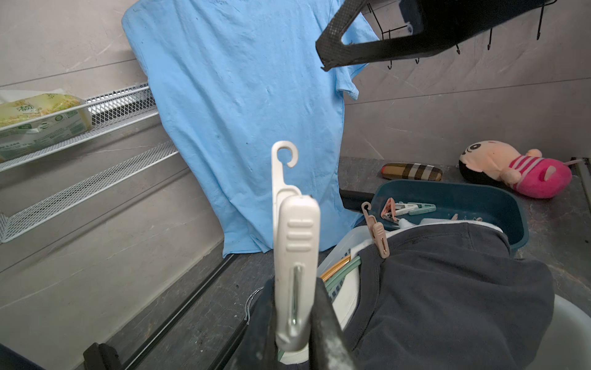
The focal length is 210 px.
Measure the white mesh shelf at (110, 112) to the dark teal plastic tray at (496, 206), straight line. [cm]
79.5cm.
